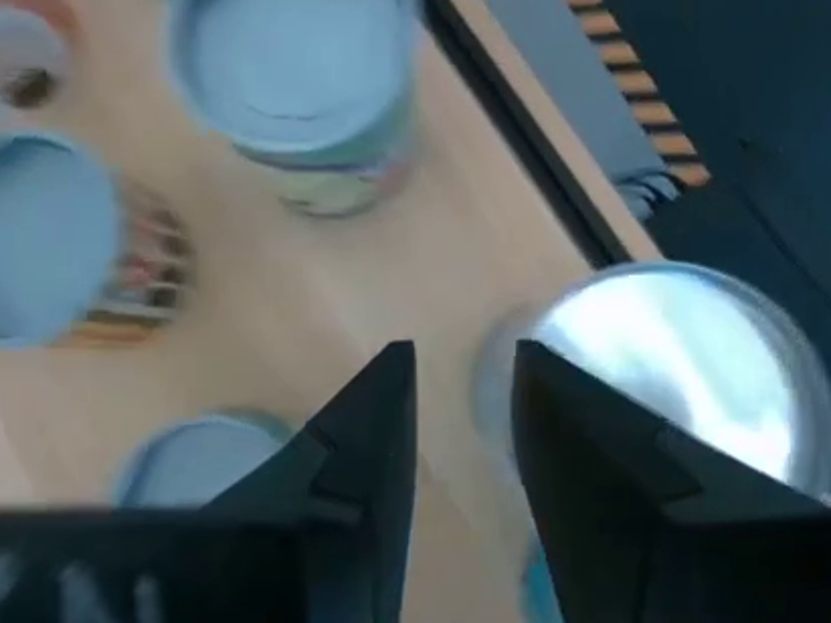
How far does the arm still need to advance before the fingertips are even with the silver lid seen at (666, 326) (inches)? Digits only. Answer: 1.2
Where is the silver lid seen at (666, 326) left-right relative to the gripper fingers, and how far (inches)? Digits only. Positive means right. Answer: +1.8
